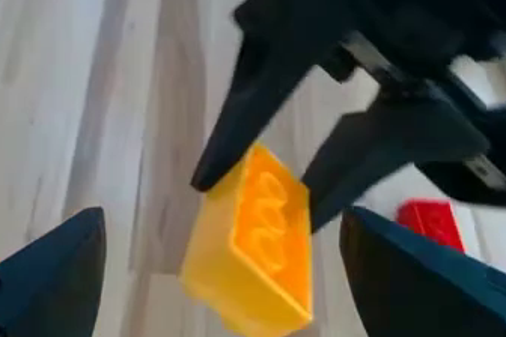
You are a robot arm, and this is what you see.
[request] To line the orange block @ (258, 273) up vertically with the red block @ (425, 215) in the picture, must the orange block @ (258, 273) slide to the left?
[reply] No
[request] After mirroring the image horizontally, which of the two has the larger x coordinate, the red block @ (425, 215) or the orange block @ (258, 273)?
[reply] The orange block
